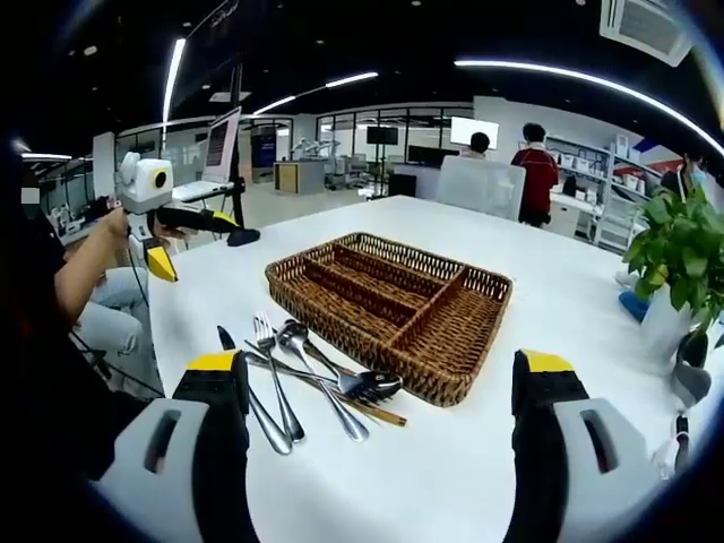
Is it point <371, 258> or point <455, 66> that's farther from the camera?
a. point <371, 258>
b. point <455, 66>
b.
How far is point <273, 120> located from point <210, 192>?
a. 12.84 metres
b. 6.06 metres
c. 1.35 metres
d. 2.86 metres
b.
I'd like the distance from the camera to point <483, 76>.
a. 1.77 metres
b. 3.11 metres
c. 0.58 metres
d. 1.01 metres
b.
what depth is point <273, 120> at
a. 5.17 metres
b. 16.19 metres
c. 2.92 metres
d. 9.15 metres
a.
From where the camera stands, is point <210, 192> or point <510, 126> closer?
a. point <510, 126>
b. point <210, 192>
b.
